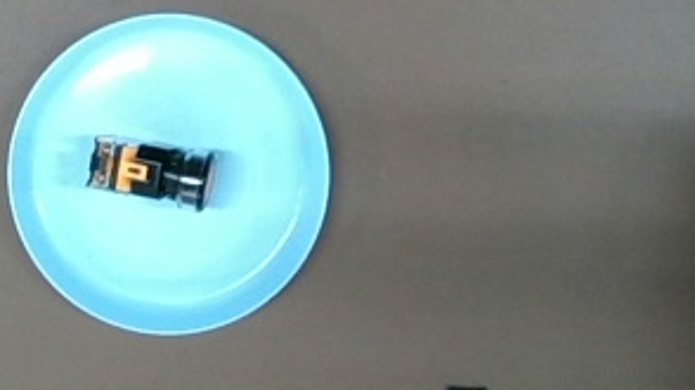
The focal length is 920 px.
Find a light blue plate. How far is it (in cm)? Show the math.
Location: (161, 79)
Edge pixels: (54, 60), (282, 288)
Size in the image = sqrt((282 - 54)^2 + (288 - 60)^2) = 322 px
Actual size: about 18.6 cm
Distance from the camera = focal length * actual size / size in the image = 920 * 18.6 / 322 = 53.1 cm
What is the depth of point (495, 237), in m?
0.546
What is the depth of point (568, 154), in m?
0.545
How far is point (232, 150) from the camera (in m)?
0.541
